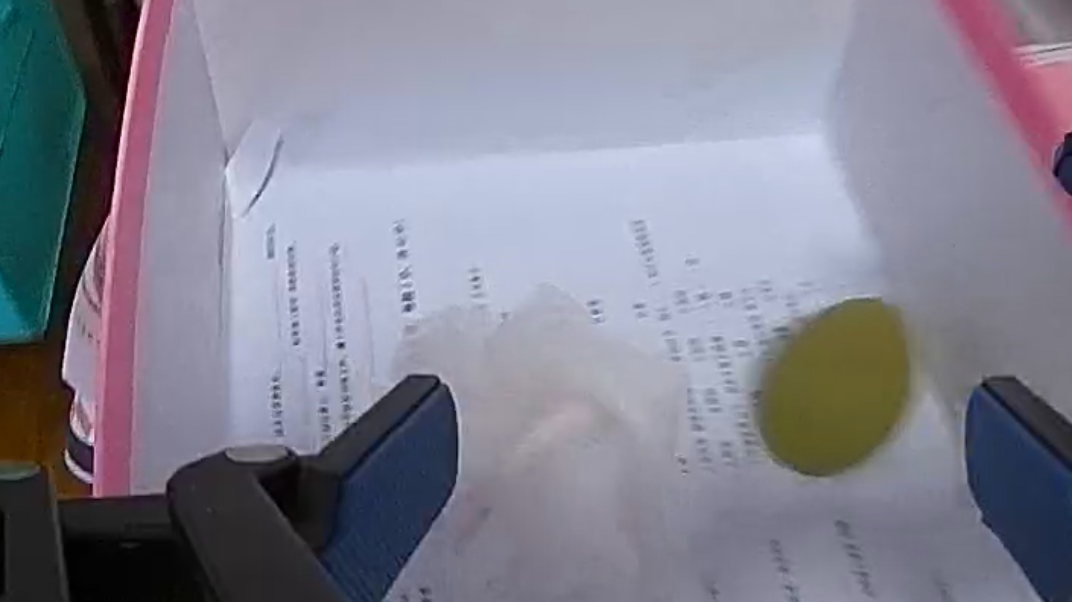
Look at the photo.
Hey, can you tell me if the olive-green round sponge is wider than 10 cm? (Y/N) N
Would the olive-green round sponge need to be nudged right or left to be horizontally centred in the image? left
